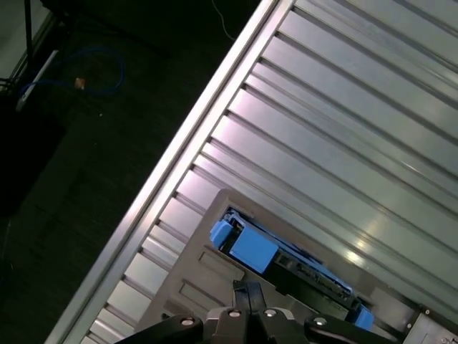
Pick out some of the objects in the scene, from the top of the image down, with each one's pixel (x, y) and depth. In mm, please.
1. small orange object: [79, 83], 1154 mm
2. blue black plastic device: [282, 263], 190 mm

